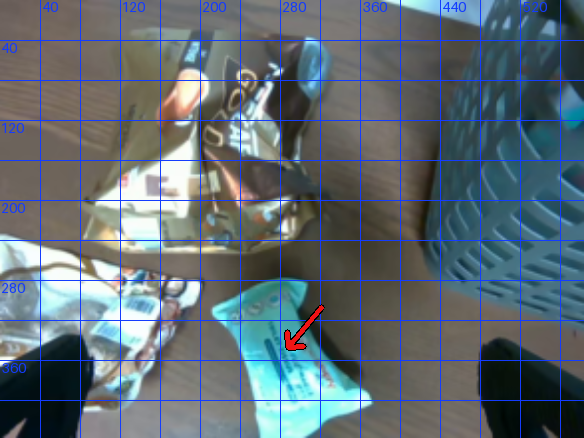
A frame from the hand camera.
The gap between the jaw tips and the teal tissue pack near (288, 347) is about 204 mm.
